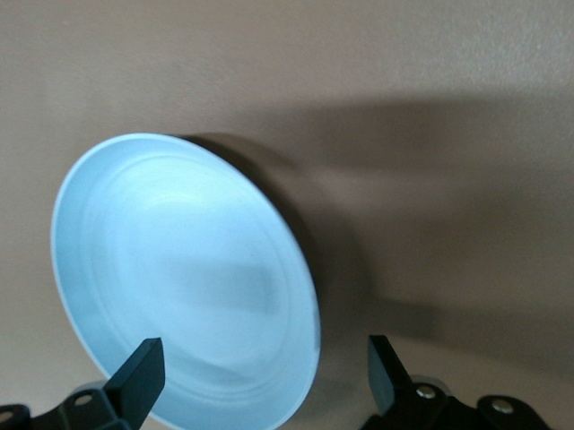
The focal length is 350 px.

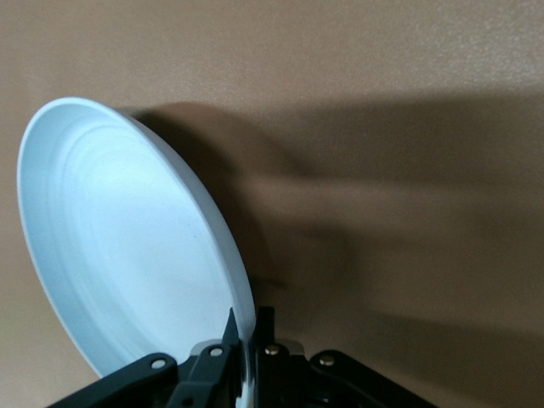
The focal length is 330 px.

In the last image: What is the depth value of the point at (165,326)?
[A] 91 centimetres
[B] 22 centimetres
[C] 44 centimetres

[B] 22 centimetres

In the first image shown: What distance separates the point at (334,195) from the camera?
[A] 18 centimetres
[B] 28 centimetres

[A] 18 centimetres

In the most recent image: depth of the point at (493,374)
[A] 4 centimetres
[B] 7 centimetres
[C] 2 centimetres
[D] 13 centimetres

[D] 13 centimetres

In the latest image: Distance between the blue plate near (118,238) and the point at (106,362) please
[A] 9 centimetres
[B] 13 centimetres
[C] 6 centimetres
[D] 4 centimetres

[A] 9 centimetres

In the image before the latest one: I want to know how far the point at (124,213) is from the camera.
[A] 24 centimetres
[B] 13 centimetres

[A] 24 centimetres

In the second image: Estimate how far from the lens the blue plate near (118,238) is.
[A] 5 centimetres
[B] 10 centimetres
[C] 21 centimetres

[C] 21 centimetres

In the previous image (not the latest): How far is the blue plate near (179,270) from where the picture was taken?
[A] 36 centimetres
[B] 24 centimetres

[B] 24 centimetres

